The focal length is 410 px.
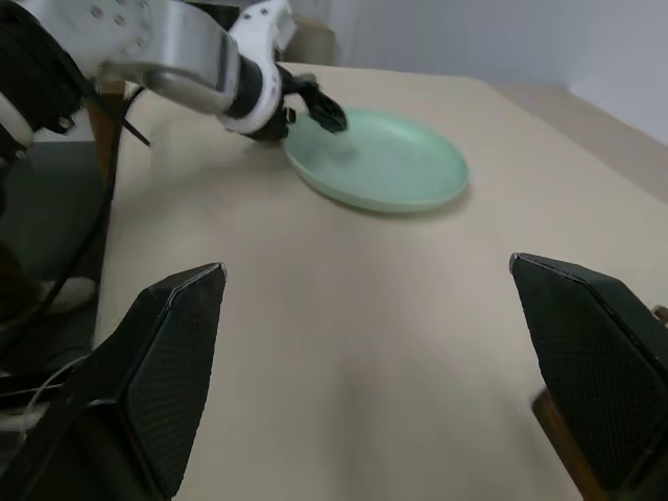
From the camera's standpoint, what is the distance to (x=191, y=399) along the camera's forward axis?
7.7 centimetres

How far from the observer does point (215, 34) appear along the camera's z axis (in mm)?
277

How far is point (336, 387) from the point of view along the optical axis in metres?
0.225

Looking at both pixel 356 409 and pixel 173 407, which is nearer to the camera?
pixel 173 407

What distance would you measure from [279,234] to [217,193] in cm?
6.9

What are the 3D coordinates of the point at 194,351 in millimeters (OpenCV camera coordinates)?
(-26, 19, 79)

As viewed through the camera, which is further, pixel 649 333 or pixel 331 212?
pixel 331 212

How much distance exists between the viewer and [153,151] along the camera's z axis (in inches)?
14.69

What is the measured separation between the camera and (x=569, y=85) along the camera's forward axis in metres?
0.764

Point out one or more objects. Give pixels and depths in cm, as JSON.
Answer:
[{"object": "green plate", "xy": [377, 161], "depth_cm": 42.4}]

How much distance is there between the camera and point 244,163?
15.01 inches

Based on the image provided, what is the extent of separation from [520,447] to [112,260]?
0.271m

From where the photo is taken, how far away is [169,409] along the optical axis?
0.068 m

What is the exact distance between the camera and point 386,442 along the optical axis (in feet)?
0.676

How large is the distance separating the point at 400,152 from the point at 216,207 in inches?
8.55

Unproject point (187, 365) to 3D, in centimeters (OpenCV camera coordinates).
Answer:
(-2.6, 2.1, 7.5)

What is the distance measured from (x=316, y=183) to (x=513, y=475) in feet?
0.823

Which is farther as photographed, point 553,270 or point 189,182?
point 189,182
